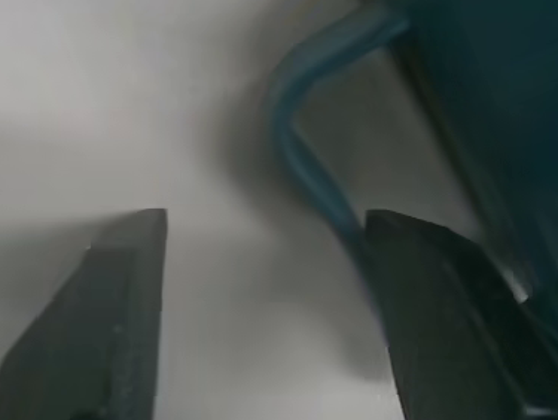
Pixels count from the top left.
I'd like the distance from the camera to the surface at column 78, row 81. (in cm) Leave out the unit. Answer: 8.9
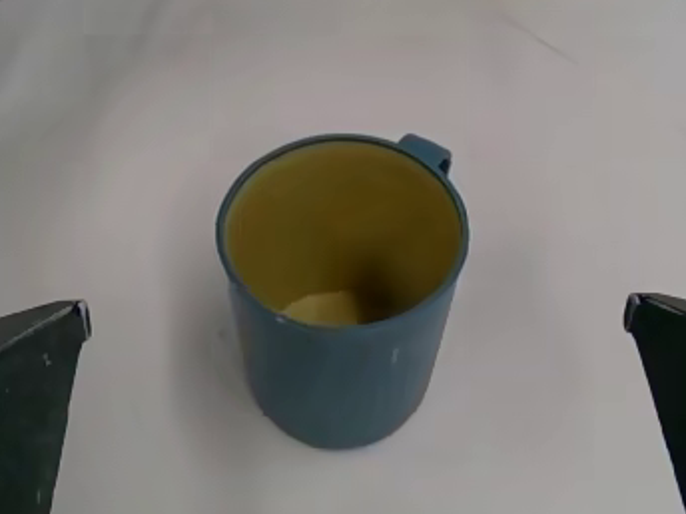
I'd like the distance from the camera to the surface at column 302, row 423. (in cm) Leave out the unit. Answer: 27.8
